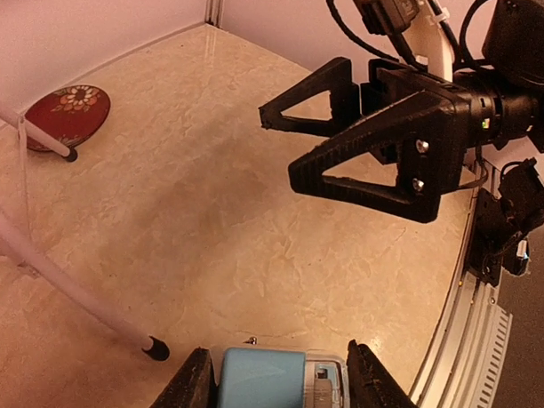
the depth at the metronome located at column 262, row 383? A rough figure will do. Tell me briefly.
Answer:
Roughly 78 mm from the viewpoint.
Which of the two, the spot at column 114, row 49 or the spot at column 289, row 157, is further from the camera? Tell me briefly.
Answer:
The spot at column 114, row 49.
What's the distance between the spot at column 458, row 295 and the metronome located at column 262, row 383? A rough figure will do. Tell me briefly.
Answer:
Approximately 402 mm.
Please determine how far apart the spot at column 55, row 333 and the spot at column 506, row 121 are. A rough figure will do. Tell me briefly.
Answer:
436 mm
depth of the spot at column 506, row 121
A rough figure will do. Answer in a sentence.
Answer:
It's 167 mm away.
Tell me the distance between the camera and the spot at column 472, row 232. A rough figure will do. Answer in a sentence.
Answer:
It's 431 mm away.
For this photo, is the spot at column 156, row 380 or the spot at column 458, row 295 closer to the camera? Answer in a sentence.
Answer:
The closer one is the spot at column 156, row 380.
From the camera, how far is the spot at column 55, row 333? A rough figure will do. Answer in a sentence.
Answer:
The depth is 252 mm.
